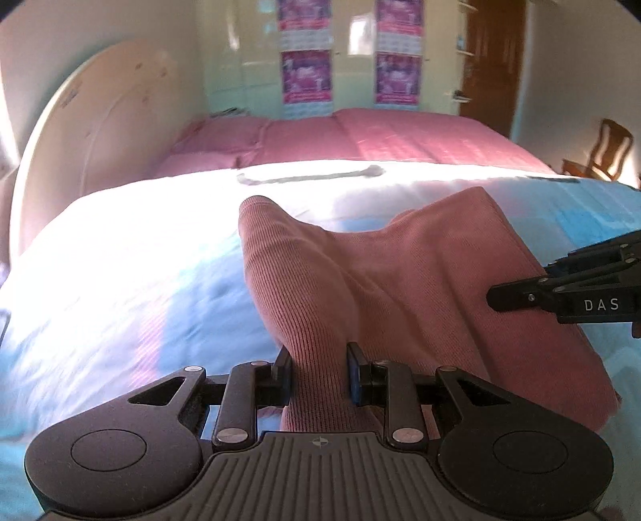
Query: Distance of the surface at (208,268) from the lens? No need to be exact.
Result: That's 31 cm.
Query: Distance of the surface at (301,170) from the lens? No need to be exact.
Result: That's 50 cm.
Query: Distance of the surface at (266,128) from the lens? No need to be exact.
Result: That's 148 cm.
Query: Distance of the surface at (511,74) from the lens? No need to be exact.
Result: That's 222 cm.
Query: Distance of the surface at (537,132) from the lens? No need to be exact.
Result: That's 244 cm.
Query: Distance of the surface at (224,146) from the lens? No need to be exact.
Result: That's 124 cm.
